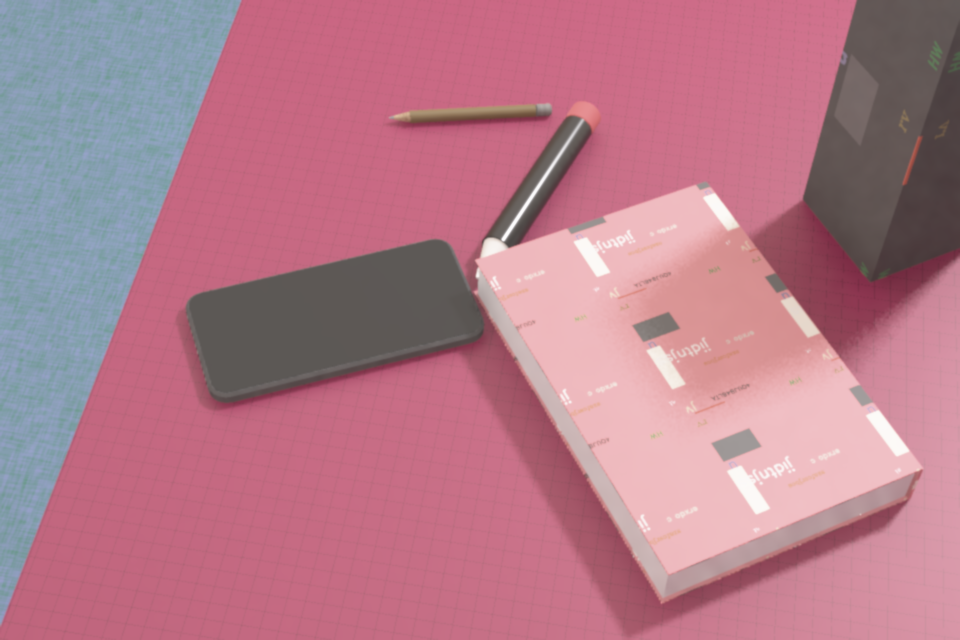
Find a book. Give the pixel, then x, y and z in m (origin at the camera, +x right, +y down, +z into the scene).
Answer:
(692,389), at (0.108, 0.035, 0.839)

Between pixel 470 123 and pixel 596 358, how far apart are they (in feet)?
0.69

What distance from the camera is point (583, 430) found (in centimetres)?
82.1

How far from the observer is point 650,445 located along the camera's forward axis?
0.82 meters

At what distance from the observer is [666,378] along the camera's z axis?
84.3cm

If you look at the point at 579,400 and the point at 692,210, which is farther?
the point at 692,210

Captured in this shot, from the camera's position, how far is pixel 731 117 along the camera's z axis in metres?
1.00

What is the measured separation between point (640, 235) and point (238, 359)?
0.23 metres

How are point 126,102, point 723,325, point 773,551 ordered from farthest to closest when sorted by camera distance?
1. point 126,102
2. point 723,325
3. point 773,551

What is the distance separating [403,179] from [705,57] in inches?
8.51

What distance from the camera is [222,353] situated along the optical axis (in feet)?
2.85

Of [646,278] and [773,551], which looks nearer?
[773,551]

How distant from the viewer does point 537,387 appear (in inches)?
34.09

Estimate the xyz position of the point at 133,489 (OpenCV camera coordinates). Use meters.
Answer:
(-0.173, 0.084, 0.824)

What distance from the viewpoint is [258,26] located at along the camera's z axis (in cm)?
104.0

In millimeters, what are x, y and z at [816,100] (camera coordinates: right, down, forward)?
(206, -135, 1014)

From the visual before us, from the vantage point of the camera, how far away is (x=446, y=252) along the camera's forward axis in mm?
917

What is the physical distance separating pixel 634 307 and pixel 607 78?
20.6 cm

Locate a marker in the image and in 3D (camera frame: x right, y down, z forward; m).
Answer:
(542, 179), at (0.036, -0.080, 0.940)
